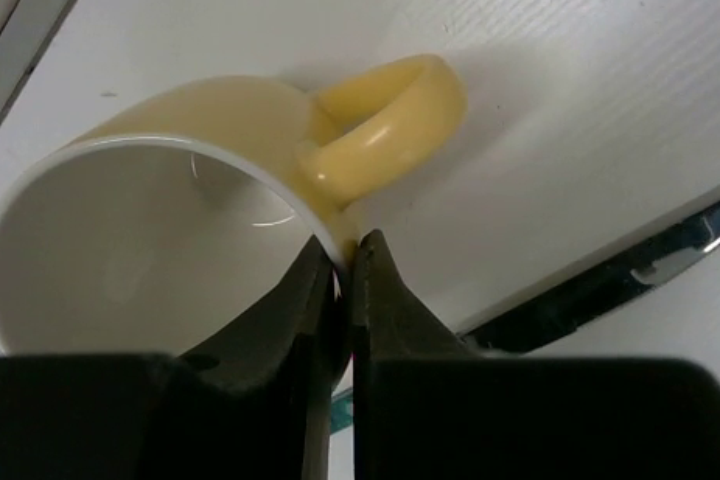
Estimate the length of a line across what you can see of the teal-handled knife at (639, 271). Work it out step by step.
Physical size ≈ 1.6 cm
Opposite edges: (628, 248), (649, 289)
Size in the image = √((649 − 628)² + (289 − 248)²) = 46 px
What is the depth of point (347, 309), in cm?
9.6
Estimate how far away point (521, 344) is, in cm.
21.8
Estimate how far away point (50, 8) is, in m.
0.271
